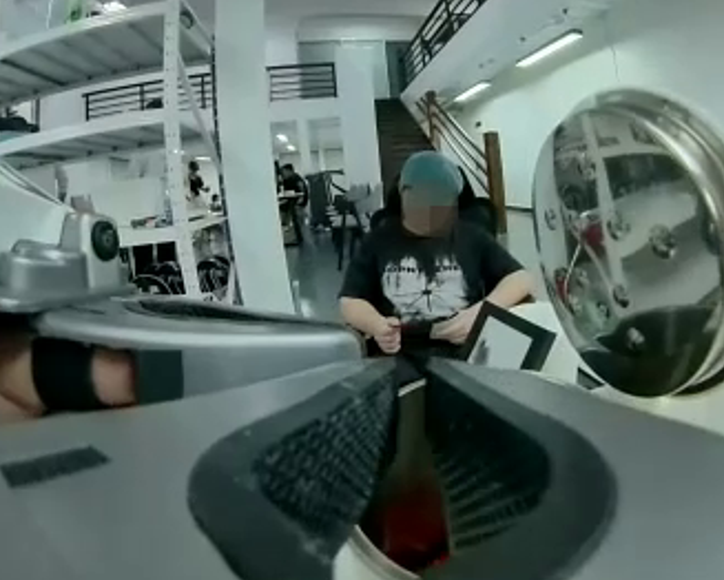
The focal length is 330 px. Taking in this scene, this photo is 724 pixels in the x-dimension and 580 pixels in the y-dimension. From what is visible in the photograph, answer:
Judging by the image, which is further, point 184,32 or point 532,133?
point 532,133

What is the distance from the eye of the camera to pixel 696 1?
4.161 ft

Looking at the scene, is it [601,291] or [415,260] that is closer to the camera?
[601,291]

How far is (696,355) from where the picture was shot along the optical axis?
0.243ft

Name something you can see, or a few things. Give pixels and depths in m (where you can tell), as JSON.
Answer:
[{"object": "red tea bag", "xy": [404, 505]}, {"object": "lid", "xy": [654, 242], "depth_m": 0.079}]

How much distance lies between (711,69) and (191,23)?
3821 mm

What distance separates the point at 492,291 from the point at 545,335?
76.7 cm

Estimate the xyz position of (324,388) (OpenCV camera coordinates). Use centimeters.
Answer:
(-1.0, 2.6, 9.2)

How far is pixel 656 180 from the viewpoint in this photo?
2.78 inches

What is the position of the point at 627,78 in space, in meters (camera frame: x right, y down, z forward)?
(2.813, -2.124, 2.367)

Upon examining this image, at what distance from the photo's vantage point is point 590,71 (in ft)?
9.302

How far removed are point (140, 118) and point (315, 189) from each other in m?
4.471

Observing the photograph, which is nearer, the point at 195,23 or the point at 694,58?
the point at 195,23

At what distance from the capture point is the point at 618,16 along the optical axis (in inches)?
83.00

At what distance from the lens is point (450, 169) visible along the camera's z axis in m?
1.033

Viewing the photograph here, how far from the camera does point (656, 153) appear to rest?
67 mm

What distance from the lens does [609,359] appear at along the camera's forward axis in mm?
118

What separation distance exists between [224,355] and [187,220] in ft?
4.040
